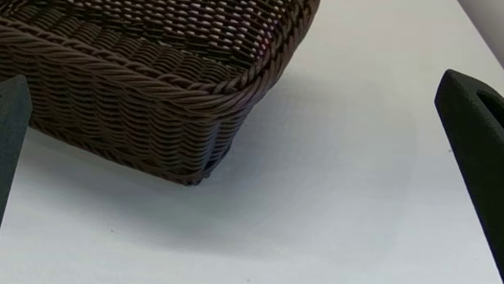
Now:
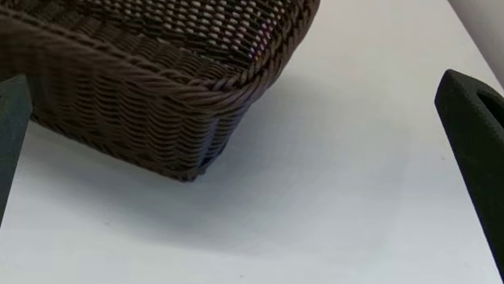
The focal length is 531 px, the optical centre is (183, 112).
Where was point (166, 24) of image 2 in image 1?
[167, 26]
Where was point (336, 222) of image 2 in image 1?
[343, 222]
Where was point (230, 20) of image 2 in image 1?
[231, 20]
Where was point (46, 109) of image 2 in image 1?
[47, 117]
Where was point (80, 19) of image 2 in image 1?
[80, 25]
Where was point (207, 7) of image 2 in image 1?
[207, 9]
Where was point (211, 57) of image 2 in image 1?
[213, 59]
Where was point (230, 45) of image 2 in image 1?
[232, 46]
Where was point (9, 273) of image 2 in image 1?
out of view
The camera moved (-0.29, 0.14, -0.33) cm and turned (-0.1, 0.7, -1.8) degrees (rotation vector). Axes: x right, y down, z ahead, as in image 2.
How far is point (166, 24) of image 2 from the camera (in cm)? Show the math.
Same point in image 1: (167, 26)
Lens distortion: small
With the camera's turn undone = (167, 26) rotated by (0.1, -0.7, 1.8) degrees = (163, 24)
Parallax in x = 163 − 166 = -3 px, too small to triangulate
Depth by eye ≈ 46.2 cm
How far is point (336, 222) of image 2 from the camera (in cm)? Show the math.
Same point in image 1: (343, 222)
Lens distortion: small
With the camera's turn undone = (343, 222) rotated by (0.1, -0.7, 1.8) degrees = (332, 225)
Parallax in x = 332 − 336 = -4 px, too small to triangulate
Depth by eye ≈ 33.6 cm
